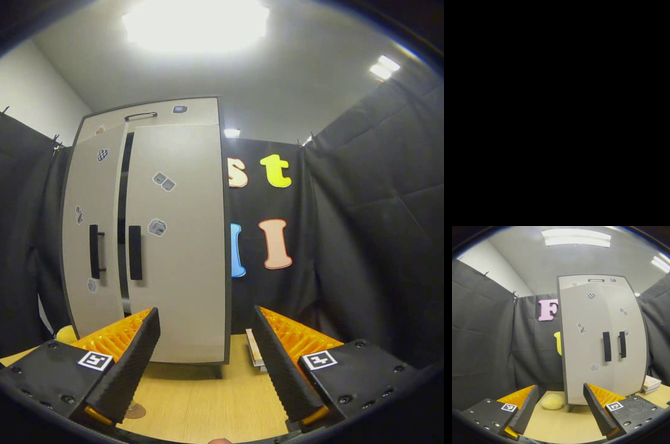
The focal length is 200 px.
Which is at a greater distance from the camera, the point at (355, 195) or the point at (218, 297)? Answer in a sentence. The point at (355, 195) lies farther out.
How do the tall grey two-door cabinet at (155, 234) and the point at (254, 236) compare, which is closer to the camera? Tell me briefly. Going with the tall grey two-door cabinet at (155, 234).
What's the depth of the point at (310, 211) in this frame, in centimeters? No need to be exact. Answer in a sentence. Its depth is about 115 centimetres.
